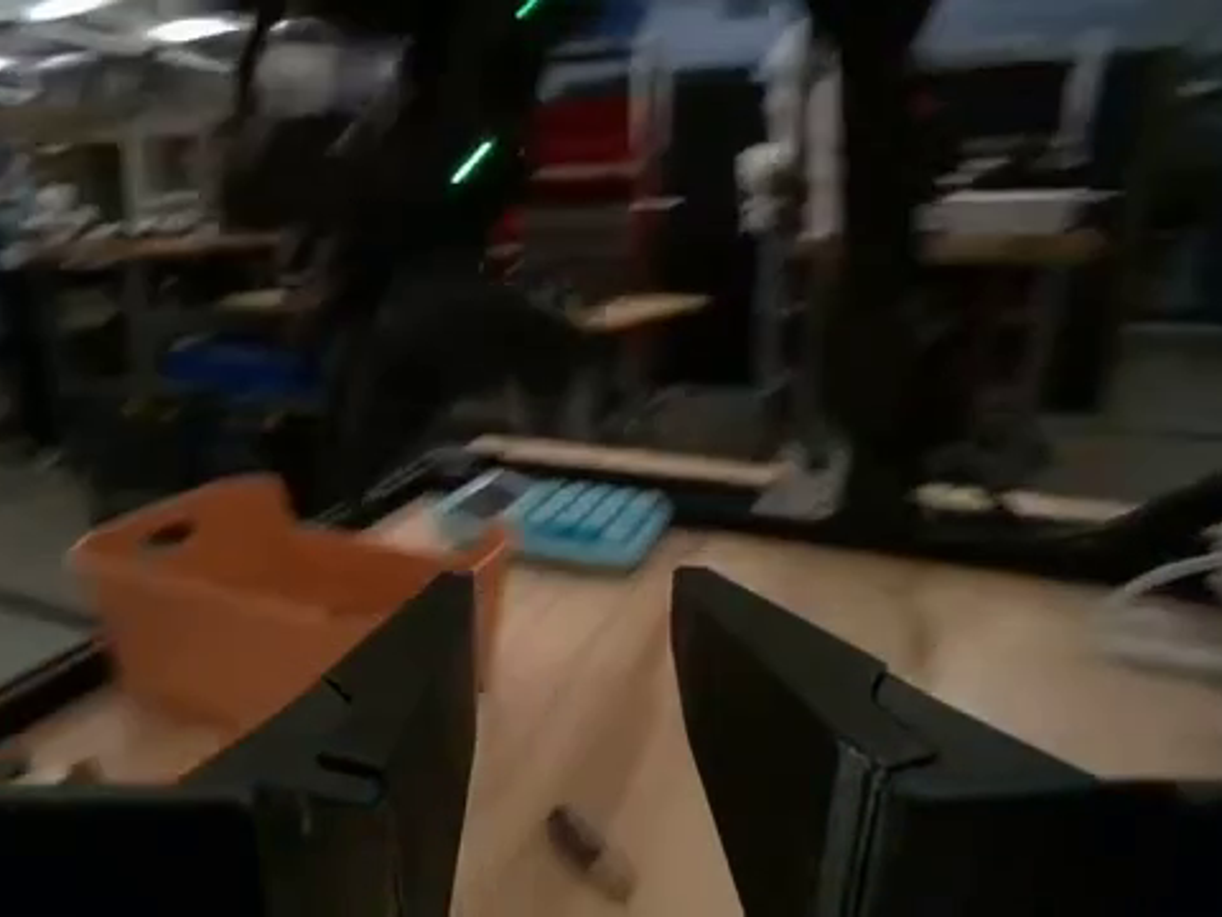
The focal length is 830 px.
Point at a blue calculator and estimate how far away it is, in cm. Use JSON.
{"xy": [581, 523], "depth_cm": 57.4}
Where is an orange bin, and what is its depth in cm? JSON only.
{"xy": [243, 622], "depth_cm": 34.9}
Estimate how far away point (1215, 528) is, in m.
0.493
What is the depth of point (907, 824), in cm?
5.5
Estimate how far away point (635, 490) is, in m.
0.688
